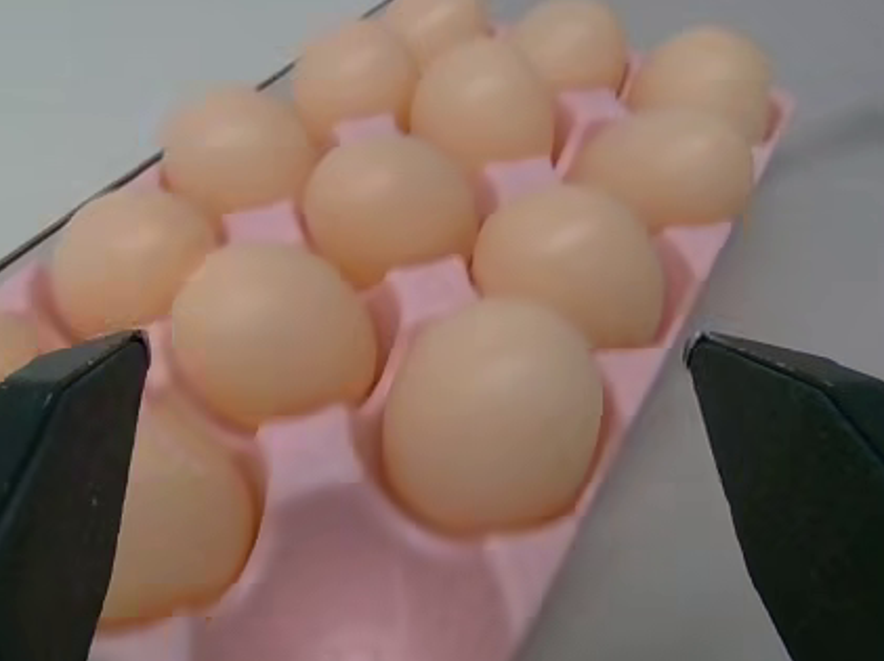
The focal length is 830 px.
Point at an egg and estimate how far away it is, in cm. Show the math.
Position in the image: (565, 250)
Edge pixels: (489, 218), (662, 298)
Span in the image = √((662 − 489)² + (298 − 218)²) = 191 px
True span ≈ 3.9 cm
Distance = focal length × true span ÷ span in the image = 830 × 3.9 ÷ 191 = 16.9 cm
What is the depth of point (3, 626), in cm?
6.2
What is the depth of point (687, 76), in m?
0.22
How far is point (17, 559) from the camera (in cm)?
6.5
